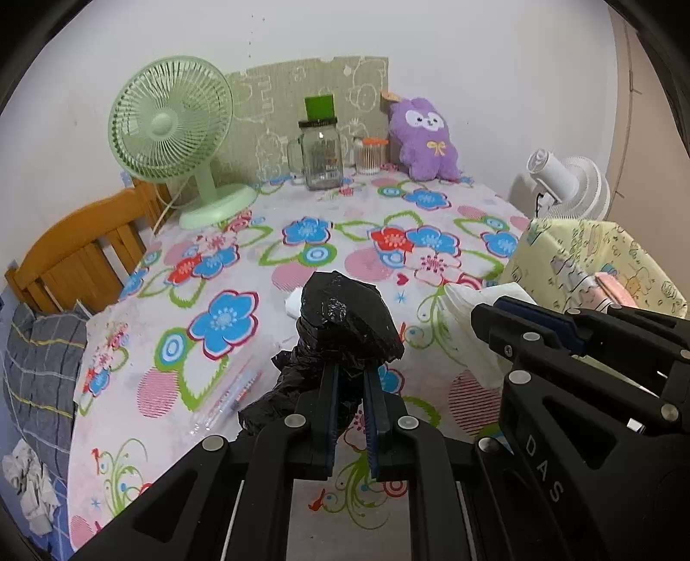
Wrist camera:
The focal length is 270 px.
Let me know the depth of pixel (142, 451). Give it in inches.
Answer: The camera sees pixel (142, 451) at a depth of 6.0 inches.
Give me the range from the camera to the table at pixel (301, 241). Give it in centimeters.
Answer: The depth of the table at pixel (301, 241) is 34.8 centimeters.
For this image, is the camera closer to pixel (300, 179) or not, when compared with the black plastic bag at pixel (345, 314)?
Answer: no
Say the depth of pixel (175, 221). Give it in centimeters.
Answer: Pixel (175, 221) lies at roughly 46.3 centimeters from the camera.
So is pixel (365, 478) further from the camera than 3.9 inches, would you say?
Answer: yes
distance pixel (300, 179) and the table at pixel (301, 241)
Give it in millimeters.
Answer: The table at pixel (301, 241) lies at a distance from pixel (300, 179) of about 267 millimeters.
